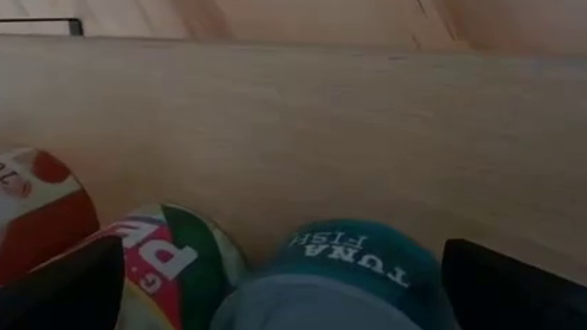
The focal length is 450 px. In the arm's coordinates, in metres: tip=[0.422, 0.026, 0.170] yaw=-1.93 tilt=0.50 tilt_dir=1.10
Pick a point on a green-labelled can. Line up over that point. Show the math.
Green-labelled can: at (185, 263)
Where the gripper would land: (296, 262)
Offset right in the picture ≈ -0.032 m
Offset up in the picture ≈ -0.007 m
Picture right, in the arm's axes = (cos(yaw), sin(yaw)) = (cos(-1.93), sin(-1.93)) = (-0.352, -0.936)
Picture up, in the arm's axes = (-sin(yaw), cos(yaw)) = (0.936, -0.352)
Move = offset right · picture right + offset up · picture up = -0.032 · (-0.352, -0.936) + (-0.007) · (0.936, -0.352) = (0.005, 0.032) m
Target = tip + move = (0.422, 0.026) + (0.005, 0.032) = (0.427, 0.058) m
Length of the move = √(0.005² + 0.032²) = 0.032 m
Lined up before moving (within 0.02 m)? 0.032 ≥ 0.02, so no
